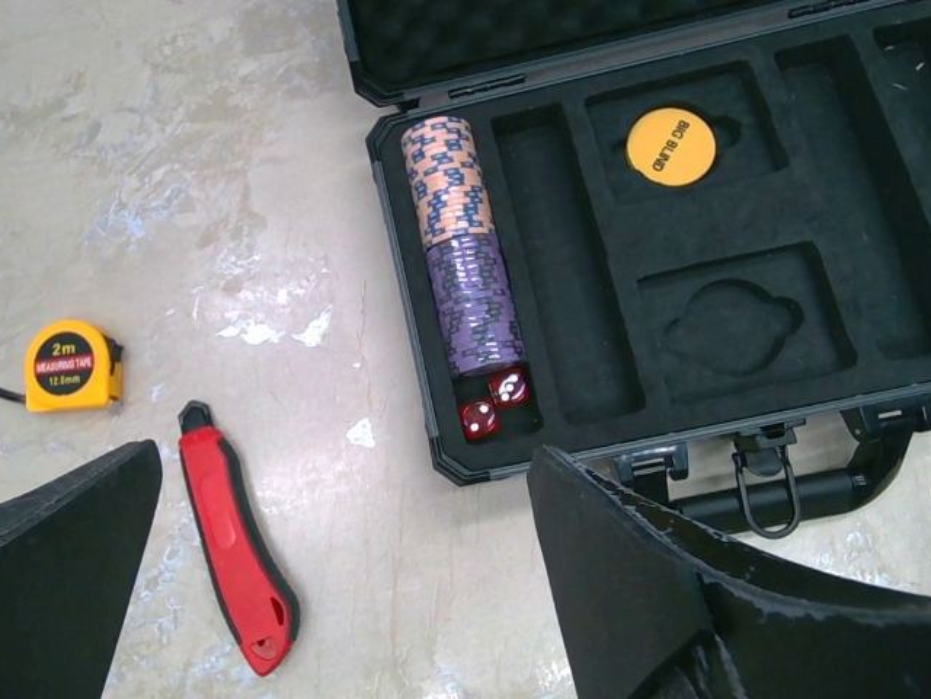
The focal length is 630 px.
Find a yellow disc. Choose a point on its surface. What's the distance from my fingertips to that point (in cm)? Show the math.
Where the fingertips would meet: at (343, 456), depth: about 14.8 cm
Yellow disc: at (672, 146), depth: about 34.9 cm
Forward = object depth - fingertip depth = 34.9 - 14.8 = 20.1 cm
Right of the fingertips: about 17.4 cm
Down from the fingertips: about -13.9 cm
Total distance = sqrt(forward^2 + right^2 + down^2) = sqrt(20.1^2 + 17.4^2 + (-13.9)^2) = 30.0 cm
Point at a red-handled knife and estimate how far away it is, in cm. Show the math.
Position in the image: (256, 597)
Opposite edges: (180, 415), (281, 659)
Size in the image = sqrt((281 - 180)^2 + (659 - 415)^2) = 264 px
Actual size: about 15.2 cm
Distance from the camera = focal length * actual size / size in the image = 630 * 15.2 / 264 = 36.3 cm
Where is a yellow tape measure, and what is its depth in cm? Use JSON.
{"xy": [73, 360], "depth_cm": 38.4}
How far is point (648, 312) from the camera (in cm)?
32.7
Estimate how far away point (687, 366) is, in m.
0.32
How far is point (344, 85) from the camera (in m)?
0.42
